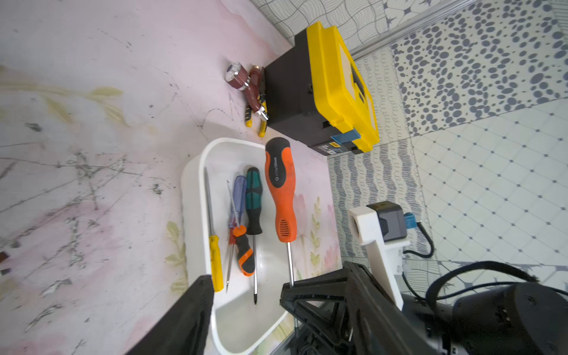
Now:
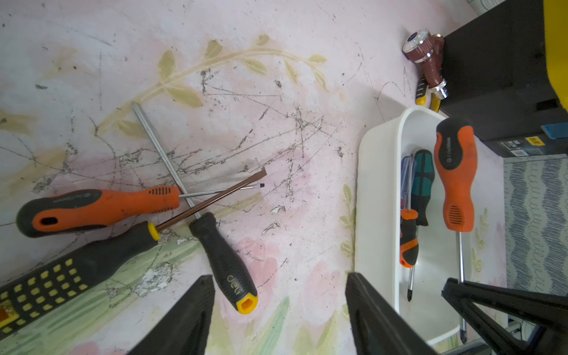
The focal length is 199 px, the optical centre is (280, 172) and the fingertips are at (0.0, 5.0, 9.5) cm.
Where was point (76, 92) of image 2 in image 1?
out of view
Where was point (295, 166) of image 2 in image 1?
[84, 223]
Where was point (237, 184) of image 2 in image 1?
out of view
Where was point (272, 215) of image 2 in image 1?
[45, 298]
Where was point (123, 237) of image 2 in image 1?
out of view
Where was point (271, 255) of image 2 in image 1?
[50, 349]
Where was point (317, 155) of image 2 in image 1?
[122, 200]
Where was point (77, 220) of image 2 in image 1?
out of view
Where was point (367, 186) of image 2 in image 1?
[190, 220]
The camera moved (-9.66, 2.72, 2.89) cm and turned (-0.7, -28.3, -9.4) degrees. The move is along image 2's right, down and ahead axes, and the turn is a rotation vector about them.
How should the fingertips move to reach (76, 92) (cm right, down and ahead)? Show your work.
Match in image 1: out of view, so can't triangulate
Depth by eye ≈ 14.4 cm
Right of the camera ≈ -14.8 cm
Down from the camera ≈ -5.5 cm
From the fingertips = (right, down, depth) − fingertips = (-14.8, -5.5, 14.4) − (0.0, 5.0, 9.5) = (-14.8, -10.5, 4.9) cm
Would the fingertips close on that exact spot? no
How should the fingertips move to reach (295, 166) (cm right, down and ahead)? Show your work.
Match in image 1: (84, 223)
Lens distortion: small
Corrected for the turn = (84, 223) rotated by (0.7, 28.3, 9.4) degrees = (218, 190)
Parallax in x = 218 − 295 = -77 px
Pixels from centre = 218 − 280 = -62 px
Depth = (focal length × move right − pixels from centre × move ahead) / parallax = (199 × (-9.66) − (-62) × 2.89) / (-77) = (-1922.34 − (-179.18)) / (-77) = -1743.16 / (-77) = 22.6 cm
Right of the camera = (x − centre x) × depth / focal length = (295 − 280) × 22.6 / 199 = 1.7 cm
Down from the camera = (y − centre y) × depth / focal length = (166 − 172) × 22.6 / 199 = -0.7 cm
From the fingertips = (right, down, depth) − fingertips = (1.7, -0.7, 22.6) − (0.0, 5.0, 9.5) = (1.7, -5.7, 13.1) cm
Would the fingertips close on that exact spot? no
